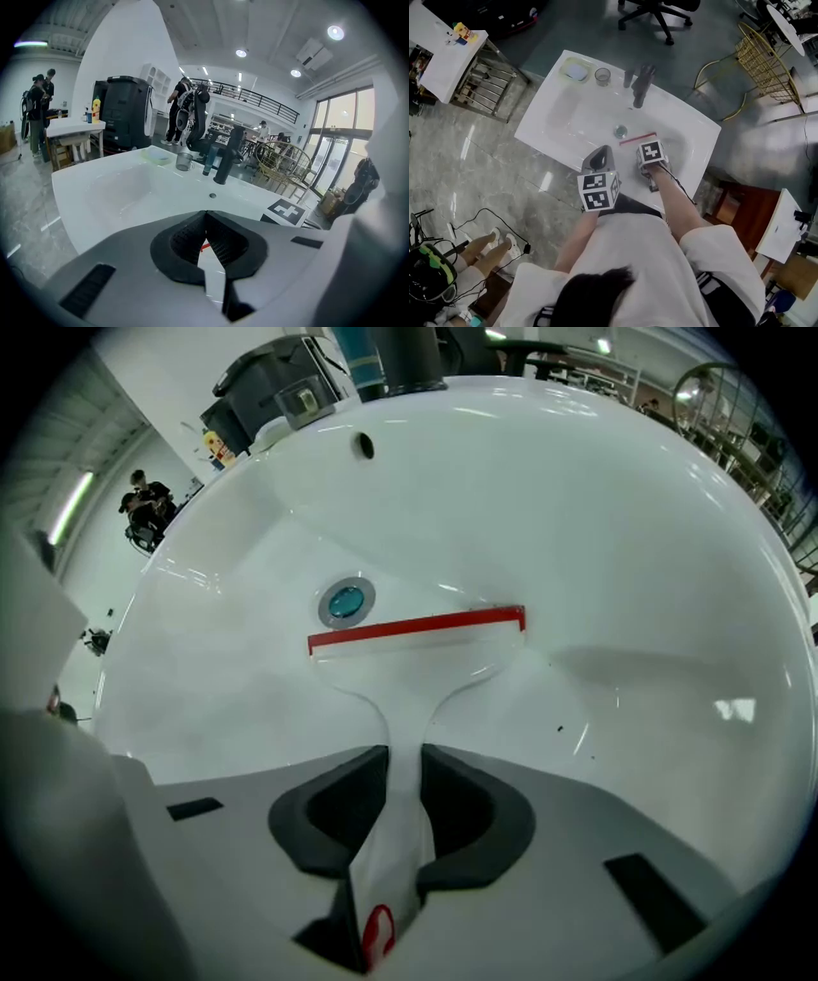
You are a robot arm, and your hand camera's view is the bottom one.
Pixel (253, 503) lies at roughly 192 millimetres from the camera.
